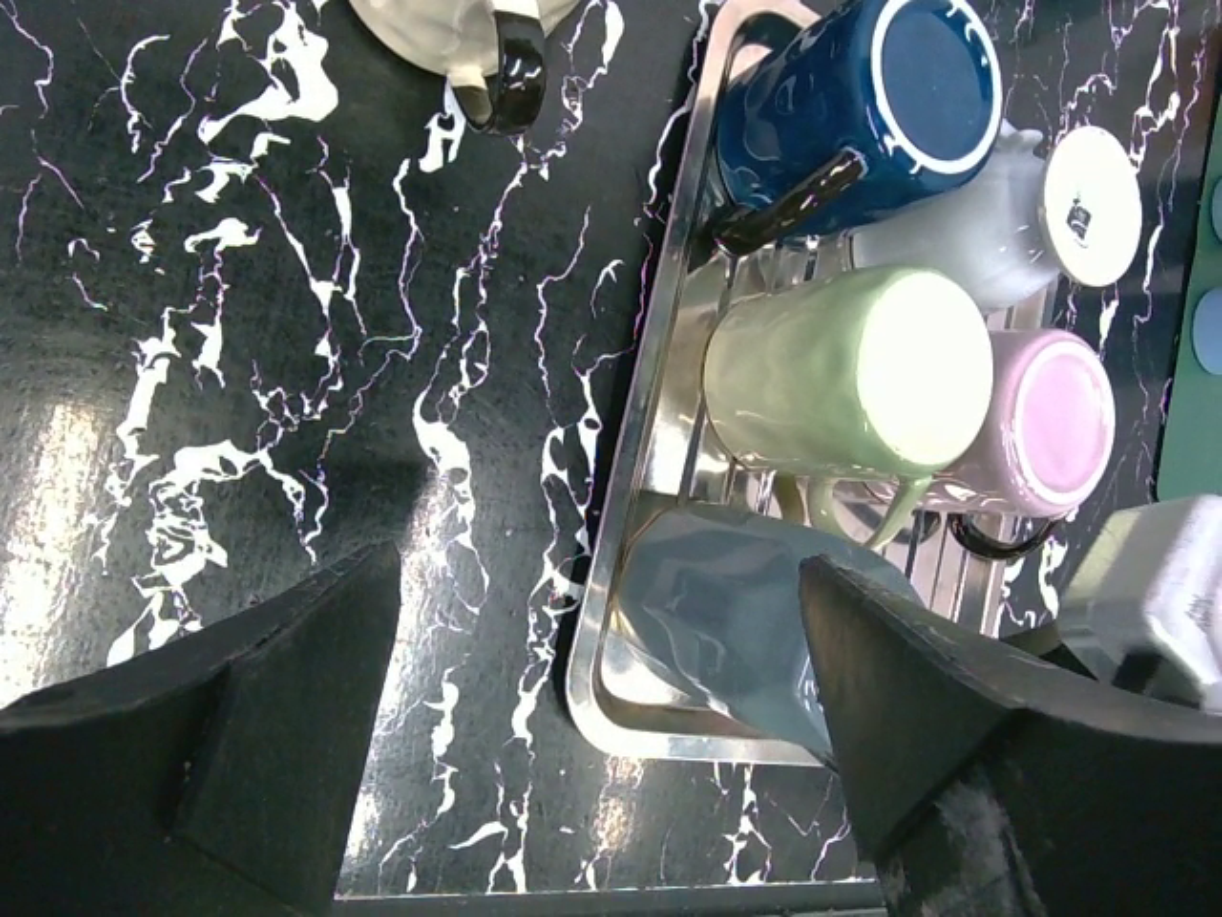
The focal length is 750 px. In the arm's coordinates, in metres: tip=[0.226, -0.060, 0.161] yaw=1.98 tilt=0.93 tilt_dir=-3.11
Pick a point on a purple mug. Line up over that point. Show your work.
Purple mug: pixel (1037, 457)
Spot straight below the gripper: (428, 505)
Error right in the picture ≈ 0.237 m
Error up in the picture ≈ 0.023 m
Picture right, in the arm's axes = (cos(yaw), sin(yaw)) = (cos(1.98), sin(1.98)) = (-0.398, 0.917)
Picture up, in the arm's axes = (-sin(yaw), cos(yaw)) = (-0.917, -0.398)
Move = error right × picture right + error up × picture up = 0.237 × (-0.398, 0.917) + 0.023 × (-0.917, -0.398) = (-0.115, 0.208) m
Target = tip + move = (0.226, -0.060) + (-0.115, 0.208) = (0.111, 0.148) m
Length of the move = √((-0.115)² + 0.208²) = 0.238 m
Already lined up (within 0.02 m)? 0.238 ≥ 0.02, so no
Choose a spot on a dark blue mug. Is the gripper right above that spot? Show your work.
Dark blue mug: pixel (871, 115)
Spot straight below the gripper: (428, 505)
Error right in the picture ≈ 0.137 m
Error up in the picture ≈ 0.145 m
Picture right, in the arm's axes = (cos(yaw), sin(yaw)) = (cos(1.98), sin(1.98)) = (-0.398, 0.917)
Picture up, in the arm's axes = (-sin(yaw), cos(yaw)) = (-0.917, -0.398)
Move = error right × picture right + error up × picture up = 0.137 × (-0.398, 0.917) + 0.145 × (-0.917, -0.398) = (-0.187, 0.068) m
Target = tip + move = (0.226, -0.060) + (-0.187, 0.068) = (0.039, 0.008) m
Length of the move = √((-0.187)² + 0.068²) = 0.199 m
Lined up (within 0.02 m)? 0.199 ≥ 0.02, so no
